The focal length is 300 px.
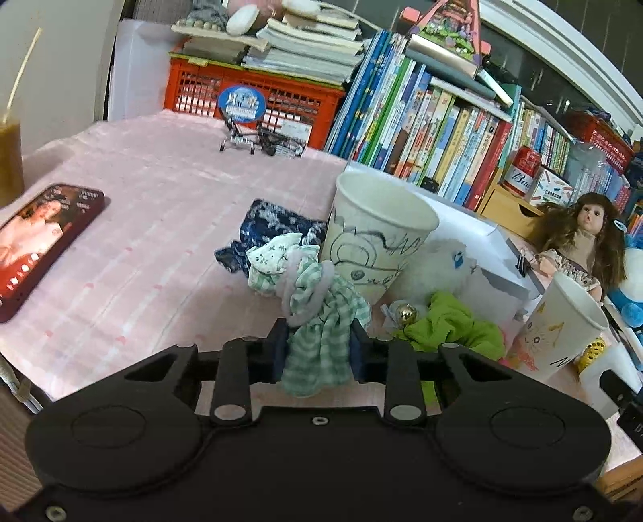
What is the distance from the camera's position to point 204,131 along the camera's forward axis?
481 mm

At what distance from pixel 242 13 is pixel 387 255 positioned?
0.528 m

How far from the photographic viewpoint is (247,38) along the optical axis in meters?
0.425

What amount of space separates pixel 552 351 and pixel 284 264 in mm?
226

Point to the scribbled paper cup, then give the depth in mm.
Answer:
(378, 237), 178 mm

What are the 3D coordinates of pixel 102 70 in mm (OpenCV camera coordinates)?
(-361, -304, 329)

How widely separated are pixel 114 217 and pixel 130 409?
23.0 centimetres

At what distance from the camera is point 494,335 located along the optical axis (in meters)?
0.178

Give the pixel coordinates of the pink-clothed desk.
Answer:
[141, 249]

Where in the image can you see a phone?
(40, 237)

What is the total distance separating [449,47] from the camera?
1.656 feet

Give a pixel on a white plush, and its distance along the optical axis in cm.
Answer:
(442, 265), 21.1 cm

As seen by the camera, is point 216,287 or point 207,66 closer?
point 216,287

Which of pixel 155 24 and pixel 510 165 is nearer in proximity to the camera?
pixel 155 24

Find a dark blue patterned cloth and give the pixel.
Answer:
(273,229)

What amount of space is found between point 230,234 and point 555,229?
61.6 centimetres

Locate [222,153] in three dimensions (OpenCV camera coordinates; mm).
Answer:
(-144, -148, 414)

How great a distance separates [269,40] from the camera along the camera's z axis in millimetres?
450

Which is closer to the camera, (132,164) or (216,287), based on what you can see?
(216,287)

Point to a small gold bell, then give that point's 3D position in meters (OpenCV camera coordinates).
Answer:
(408, 313), at (0.059, 0.040, 0.192)

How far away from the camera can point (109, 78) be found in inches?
14.36

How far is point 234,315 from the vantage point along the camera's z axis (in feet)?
0.611

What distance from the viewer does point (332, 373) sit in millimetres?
130
